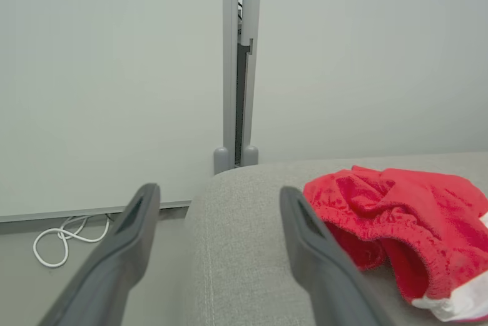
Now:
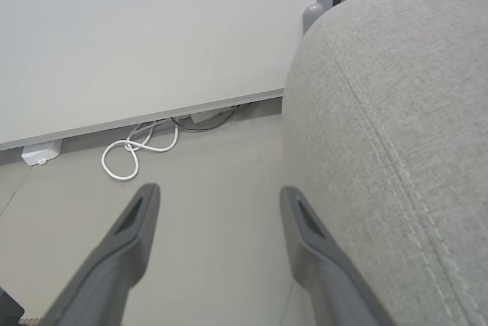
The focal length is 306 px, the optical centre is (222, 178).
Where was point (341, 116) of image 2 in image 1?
[197, 258]
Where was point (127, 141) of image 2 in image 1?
[60, 230]
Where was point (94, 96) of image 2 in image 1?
[37, 191]
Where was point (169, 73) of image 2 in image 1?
[108, 180]
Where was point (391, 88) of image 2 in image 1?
[218, 249]
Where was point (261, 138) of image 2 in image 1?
[178, 237]
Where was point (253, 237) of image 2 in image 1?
[159, 325]
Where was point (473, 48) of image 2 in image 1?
[256, 233]
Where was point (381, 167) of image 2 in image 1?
[203, 294]
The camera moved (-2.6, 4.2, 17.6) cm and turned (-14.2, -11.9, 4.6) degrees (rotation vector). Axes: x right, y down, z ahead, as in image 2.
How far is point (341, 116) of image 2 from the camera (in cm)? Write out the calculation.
In image 1: (197, 258)
Lens distortion: small
Without the rotation = (197, 258) rotated by (14.2, 11.9, -4.6) degrees = (264, 180)
Parallax in x = 264 − 341 = -77 px
Pixels from centre = 264 − 222 = 42 px
Depth = (focal length × move right − pixels from centre × move ahead) ÷ parallax = (306 × (-2.6) − 42 × 17.6) ÷ (-77) = (-795.6 − 739.2) ÷ (-77) = -1534.8 ÷ (-77) = 19.9 cm
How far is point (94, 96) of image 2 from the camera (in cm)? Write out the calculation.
In image 1: (37, 191)
Lens distortion: small
Without the rotation = (37, 191) rotated by (14.2, 11.9, -4.6) degrees = (112, 128)
Parallax in y = 128 − 96 = 32 px
Pixels from centre = 128 − 178 = -50 px
Depth = (focal length × move down − pixels from centre × move ahead) ÷ parallax = (306 × 4.2 − (-50) × 17.6) ÷ 32 = (1285.2 − (-880)) ÷ 32 = 2165.2 ÷ 32 = 67.7 cm
